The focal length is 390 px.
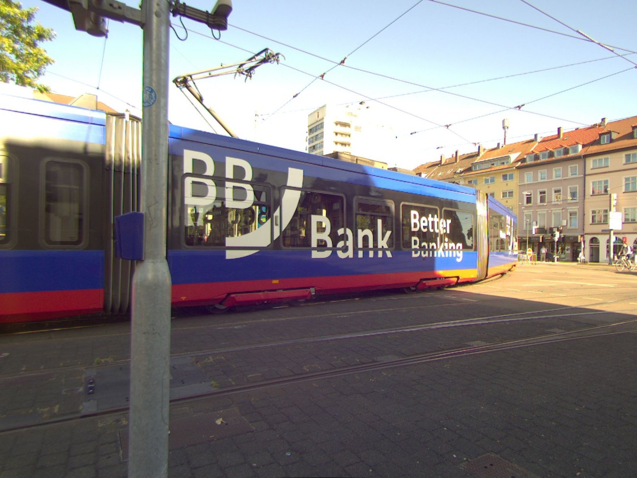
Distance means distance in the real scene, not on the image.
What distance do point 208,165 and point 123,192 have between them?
1500mm

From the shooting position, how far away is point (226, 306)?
25.3 feet

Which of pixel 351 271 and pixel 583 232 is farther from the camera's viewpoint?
pixel 583 232

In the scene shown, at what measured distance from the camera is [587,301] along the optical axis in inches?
378

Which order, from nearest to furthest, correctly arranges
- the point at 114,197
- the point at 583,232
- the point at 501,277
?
1. the point at 114,197
2. the point at 501,277
3. the point at 583,232

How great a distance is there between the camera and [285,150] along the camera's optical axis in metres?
8.17

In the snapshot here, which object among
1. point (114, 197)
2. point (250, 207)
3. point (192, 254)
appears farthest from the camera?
point (250, 207)

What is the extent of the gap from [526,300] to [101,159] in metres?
9.53

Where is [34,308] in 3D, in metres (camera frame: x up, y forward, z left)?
(-0.94, 5.57, 4.01)

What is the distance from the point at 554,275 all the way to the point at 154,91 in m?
20.0

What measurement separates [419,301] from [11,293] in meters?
7.65

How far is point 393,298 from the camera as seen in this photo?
958 centimetres

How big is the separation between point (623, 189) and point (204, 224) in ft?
197

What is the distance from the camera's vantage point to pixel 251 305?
8.11m

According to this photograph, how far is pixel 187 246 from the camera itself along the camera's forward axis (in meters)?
6.83

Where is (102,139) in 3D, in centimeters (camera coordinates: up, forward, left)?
(145, 602, 328)

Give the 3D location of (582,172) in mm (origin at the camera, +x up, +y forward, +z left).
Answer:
(8921, 54527, -36912)

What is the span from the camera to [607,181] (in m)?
51.8

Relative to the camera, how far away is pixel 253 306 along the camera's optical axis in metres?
8.10

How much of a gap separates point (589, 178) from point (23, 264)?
64.4 m

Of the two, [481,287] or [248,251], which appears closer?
[248,251]

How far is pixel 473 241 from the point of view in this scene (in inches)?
522

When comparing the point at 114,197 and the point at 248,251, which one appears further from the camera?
the point at 248,251
